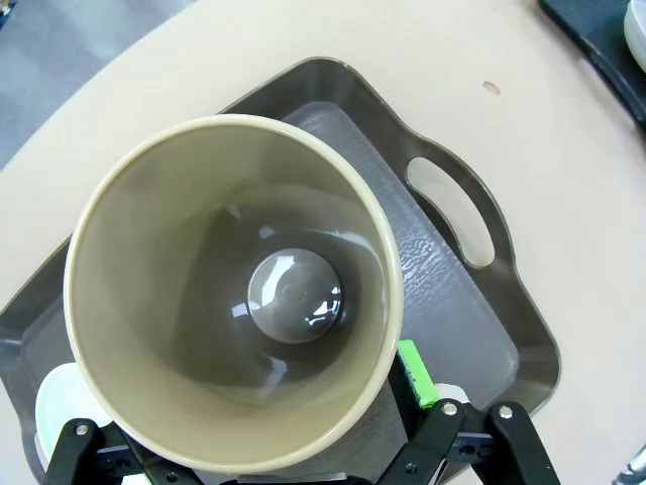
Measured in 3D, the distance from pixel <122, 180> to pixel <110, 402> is 0.055 m.
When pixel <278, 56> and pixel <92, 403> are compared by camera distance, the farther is pixel <278, 56>.
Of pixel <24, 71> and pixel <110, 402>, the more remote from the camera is pixel <24, 71>.
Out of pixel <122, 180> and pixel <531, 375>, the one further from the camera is pixel <531, 375>.
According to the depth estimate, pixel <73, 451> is 0.072 m from the camera.
